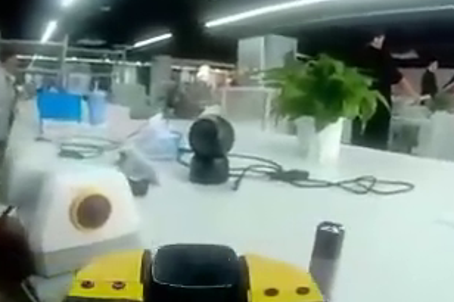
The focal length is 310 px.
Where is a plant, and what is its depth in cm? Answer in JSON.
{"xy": [322, 89], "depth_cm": 84.8}
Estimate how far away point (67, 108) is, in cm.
130.4
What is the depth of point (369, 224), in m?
0.41
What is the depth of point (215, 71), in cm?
562.9
